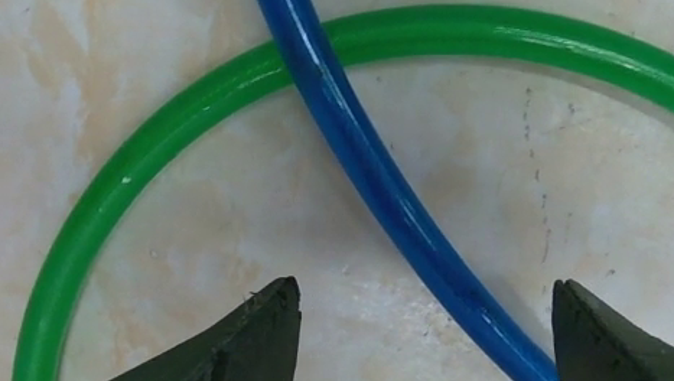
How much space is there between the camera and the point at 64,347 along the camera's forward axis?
0.679 feet

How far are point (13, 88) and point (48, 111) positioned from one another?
0.01 m

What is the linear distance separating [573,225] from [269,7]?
0.325 feet

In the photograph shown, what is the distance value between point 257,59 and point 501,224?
0.259ft

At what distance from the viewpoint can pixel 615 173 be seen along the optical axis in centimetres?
16.1

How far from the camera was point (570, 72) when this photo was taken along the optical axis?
6.20 inches

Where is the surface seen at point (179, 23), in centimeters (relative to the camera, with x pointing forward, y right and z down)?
(17.5, -4.1, -4.4)

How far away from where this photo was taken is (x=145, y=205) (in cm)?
19.0

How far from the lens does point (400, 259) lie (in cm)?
17.9

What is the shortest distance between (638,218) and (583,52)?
5.0cm

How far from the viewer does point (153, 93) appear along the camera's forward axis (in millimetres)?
181

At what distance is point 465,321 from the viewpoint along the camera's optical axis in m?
0.17

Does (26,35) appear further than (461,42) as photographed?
Yes

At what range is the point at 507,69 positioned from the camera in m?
0.16

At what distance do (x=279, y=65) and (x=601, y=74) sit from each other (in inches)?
3.23

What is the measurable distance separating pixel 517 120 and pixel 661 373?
0.09 metres

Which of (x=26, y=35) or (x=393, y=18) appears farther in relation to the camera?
(x=26, y=35)

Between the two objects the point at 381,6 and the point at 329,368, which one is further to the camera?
the point at 329,368

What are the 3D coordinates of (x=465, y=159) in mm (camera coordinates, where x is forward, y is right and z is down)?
(168, 35, -9)

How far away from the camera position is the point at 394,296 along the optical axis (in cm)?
18.2

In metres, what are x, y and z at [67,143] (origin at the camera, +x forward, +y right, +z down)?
(0.190, -0.076, -0.013)
